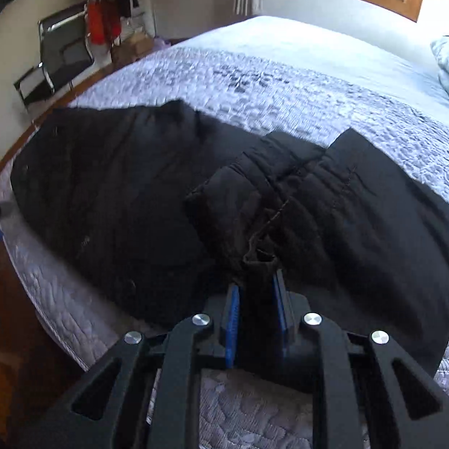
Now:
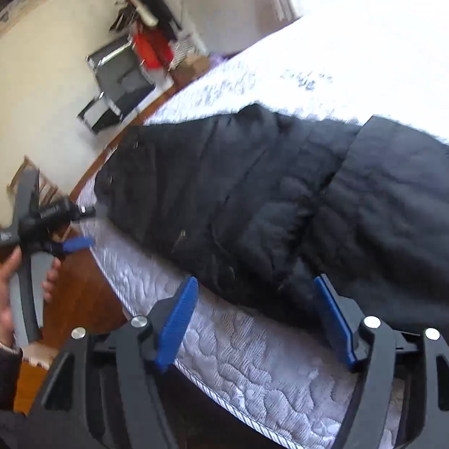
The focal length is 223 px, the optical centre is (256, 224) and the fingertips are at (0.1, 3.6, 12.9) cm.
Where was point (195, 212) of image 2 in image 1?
[103, 217]
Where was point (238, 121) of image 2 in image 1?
[157, 118]
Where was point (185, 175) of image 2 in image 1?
[97, 173]
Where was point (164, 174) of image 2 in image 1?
[78, 168]
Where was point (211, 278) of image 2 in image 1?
[113, 290]
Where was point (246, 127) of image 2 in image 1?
[164, 125]
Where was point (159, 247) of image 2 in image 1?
[65, 251]
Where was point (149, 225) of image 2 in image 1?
[58, 225]
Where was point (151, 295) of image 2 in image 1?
[59, 302]
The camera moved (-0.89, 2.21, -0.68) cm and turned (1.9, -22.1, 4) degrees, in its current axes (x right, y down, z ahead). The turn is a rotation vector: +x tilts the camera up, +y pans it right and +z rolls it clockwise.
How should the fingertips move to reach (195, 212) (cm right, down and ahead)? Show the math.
Same point in image 1: (103, 217)
Lens distortion: large, but it has little effect on this depth
Corrected for the turn = (103, 217) rotated by (-1.9, 22.1, -4) degrees = (207, 231)
Disparity in y = 231 - 212 = 19 px
Pixels from centre = 231 - 224 = 7 px
Depth = (focal length * move down - pixels from centre * move ahead) / disparity = (223 * 2.21 - 7 * (-0.68)) / 19 = (492.83 - (-4.76)) / 19 = 497.59 / 19 = 26.2 cm
Right of the camera: about -7.4 cm
Down from the camera: about -1.4 cm
Offset = (right, down, depth) - fingertips = (-7.4, -1.4, 26.2) - (0.1, 3.6, 12.9) = (-7.5, -5.0, 13.3) cm
Between the fingers? no
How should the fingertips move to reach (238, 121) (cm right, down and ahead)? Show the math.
Same point in image 1: (157, 118)
Lens distortion: too large to triangulate
Estimated depth: about 29.2 cm
Right of the camera: about -2.7 cm
Down from the camera: about -14.6 cm
Offset = (right, down, depth) - fingertips = (-2.7, -14.6, 29.2) - (0.1, 3.6, 12.9) = (-2.8, -18.2, 16.3) cm
Between the fingers? no
